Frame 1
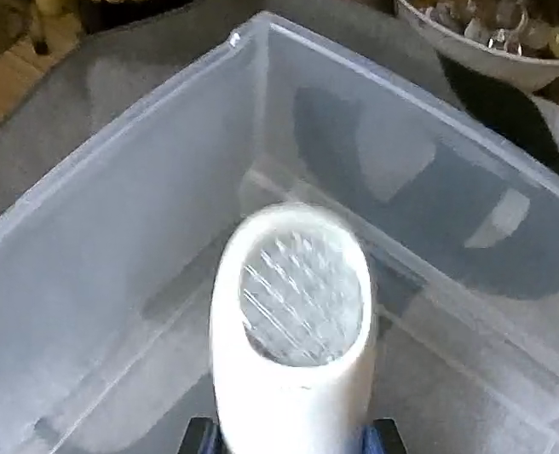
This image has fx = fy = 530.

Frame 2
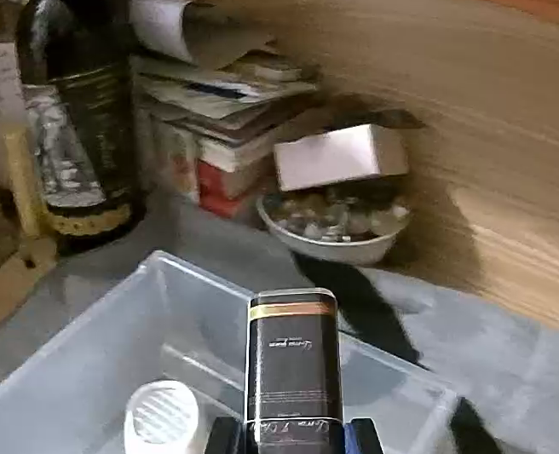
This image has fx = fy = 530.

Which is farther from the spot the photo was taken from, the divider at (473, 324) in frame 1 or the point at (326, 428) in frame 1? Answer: The divider at (473, 324) in frame 1
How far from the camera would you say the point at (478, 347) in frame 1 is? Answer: 16.3 centimeters
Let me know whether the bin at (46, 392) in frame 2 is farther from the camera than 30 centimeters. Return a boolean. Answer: False
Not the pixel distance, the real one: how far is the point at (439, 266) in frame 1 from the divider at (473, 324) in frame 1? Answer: 2.4 centimeters
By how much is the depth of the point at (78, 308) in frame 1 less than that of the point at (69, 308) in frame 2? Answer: 19.7 centimeters
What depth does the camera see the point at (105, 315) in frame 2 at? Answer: 23.7 centimeters
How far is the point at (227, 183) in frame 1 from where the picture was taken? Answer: 17.2 centimeters
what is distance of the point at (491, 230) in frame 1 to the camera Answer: 13.6 centimeters
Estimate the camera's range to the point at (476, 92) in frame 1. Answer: 22.4 centimeters
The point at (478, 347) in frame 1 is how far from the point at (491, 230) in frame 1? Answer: 4.8 centimeters
